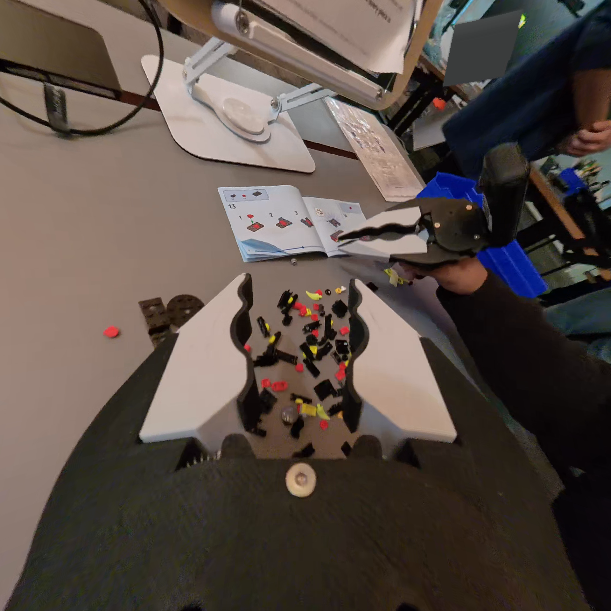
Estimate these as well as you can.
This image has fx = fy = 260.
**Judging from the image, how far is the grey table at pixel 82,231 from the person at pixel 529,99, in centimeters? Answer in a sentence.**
The distance of the grey table at pixel 82,231 from the person at pixel 529,99 is about 138.1 centimeters.

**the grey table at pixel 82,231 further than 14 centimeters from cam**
yes

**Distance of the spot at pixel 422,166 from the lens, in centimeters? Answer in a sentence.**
From where the picture was taken, the spot at pixel 422,166 is about 311.8 centimeters away.

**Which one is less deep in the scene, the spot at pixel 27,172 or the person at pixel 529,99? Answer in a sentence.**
Comparing how far the spot at pixel 27,172 and the person at pixel 529,99 are from the camera, the nearer is the spot at pixel 27,172.

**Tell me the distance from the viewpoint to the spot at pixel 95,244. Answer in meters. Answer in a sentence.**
Measured from the camera, the spot at pixel 95,244 is 0.211 meters away.

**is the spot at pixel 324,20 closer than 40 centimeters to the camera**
yes

